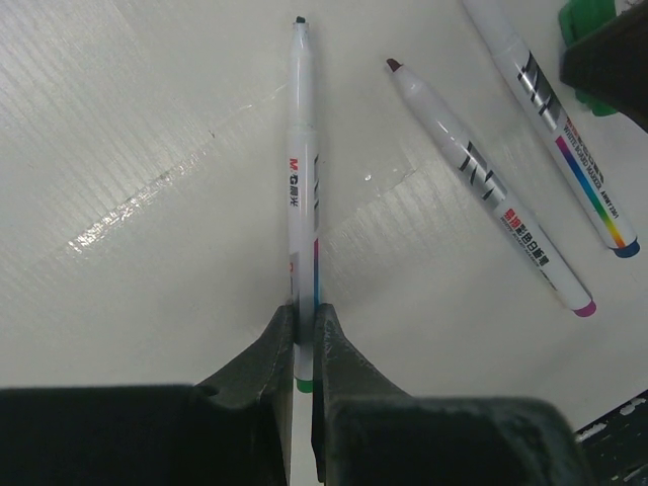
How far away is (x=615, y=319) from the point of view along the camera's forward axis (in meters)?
0.177

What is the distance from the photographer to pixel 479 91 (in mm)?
131

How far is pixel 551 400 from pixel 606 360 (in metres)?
0.032

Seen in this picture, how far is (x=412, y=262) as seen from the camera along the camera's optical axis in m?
0.150

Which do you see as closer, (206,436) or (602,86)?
(206,436)

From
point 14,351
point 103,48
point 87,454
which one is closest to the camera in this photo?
point 87,454

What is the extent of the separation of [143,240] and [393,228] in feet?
0.285

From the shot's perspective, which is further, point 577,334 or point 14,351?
point 577,334

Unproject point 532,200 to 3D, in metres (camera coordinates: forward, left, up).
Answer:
(0.149, -0.077, 0.017)

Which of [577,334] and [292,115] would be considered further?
[577,334]

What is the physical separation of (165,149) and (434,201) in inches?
3.66

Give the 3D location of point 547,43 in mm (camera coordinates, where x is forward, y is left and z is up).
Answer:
(129, -72, 67)

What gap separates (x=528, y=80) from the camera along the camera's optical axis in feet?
0.416

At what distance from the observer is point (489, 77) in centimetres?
13.0

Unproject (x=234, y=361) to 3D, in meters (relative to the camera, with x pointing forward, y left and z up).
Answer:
(0.092, 0.022, -0.027)

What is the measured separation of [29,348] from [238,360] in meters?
0.098

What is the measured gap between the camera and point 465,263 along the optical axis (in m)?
0.154

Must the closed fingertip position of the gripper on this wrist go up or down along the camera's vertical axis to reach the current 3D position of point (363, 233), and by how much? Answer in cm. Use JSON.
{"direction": "up", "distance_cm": 3.0}

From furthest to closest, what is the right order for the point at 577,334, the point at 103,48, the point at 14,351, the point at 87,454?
the point at 577,334
the point at 14,351
the point at 103,48
the point at 87,454

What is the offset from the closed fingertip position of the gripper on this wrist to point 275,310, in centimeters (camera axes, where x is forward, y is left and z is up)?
(0.0, 1.2, 0.1)

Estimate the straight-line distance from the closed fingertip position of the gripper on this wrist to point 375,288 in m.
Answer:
0.028

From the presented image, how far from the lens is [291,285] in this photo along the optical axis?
5.50 inches

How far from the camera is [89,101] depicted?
4.54 inches

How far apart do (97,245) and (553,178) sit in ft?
0.540

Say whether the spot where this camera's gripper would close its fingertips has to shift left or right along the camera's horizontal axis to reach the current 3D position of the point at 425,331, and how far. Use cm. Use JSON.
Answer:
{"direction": "right", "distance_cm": 4.8}

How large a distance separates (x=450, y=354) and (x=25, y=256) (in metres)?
0.163

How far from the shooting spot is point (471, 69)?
5.05 inches
